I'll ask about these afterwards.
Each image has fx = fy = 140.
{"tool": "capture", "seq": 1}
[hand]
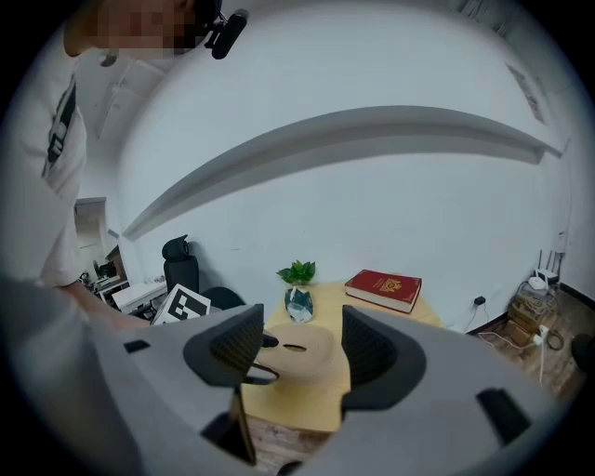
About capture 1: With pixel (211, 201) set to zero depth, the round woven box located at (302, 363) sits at -573 mm.
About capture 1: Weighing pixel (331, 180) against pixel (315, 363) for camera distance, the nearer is pixel (315, 363).
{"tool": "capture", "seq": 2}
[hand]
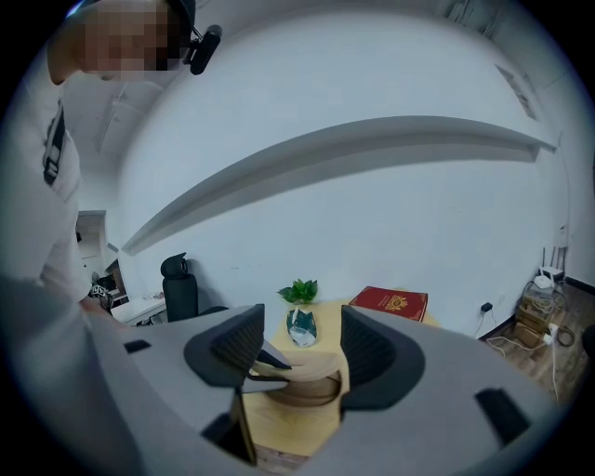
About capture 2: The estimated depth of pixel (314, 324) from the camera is 488 mm.
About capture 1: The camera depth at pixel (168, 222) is 1012 mm.
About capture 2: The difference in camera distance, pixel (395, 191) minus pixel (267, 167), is -129 mm.
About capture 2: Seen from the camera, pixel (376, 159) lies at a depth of 565 mm.
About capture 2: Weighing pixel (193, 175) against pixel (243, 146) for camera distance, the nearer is pixel (243, 146).
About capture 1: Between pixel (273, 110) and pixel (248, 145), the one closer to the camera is pixel (273, 110).
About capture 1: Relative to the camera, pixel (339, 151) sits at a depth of 599 mm.
